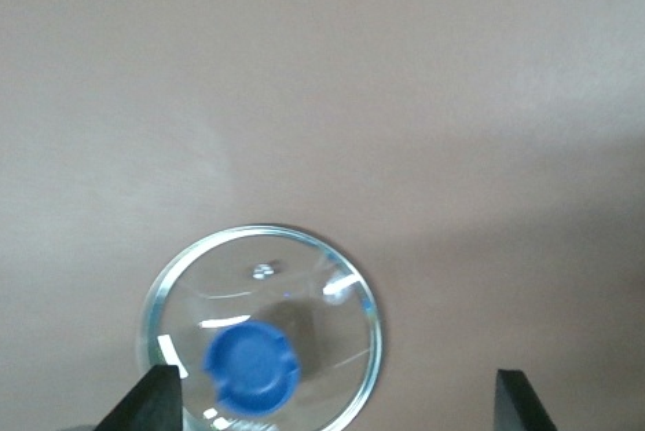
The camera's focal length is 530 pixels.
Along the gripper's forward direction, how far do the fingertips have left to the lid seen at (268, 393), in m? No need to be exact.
Looks like 0.17 m.
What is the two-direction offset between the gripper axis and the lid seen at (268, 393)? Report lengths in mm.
Move the gripper 56 mm to the left and 77 mm down.
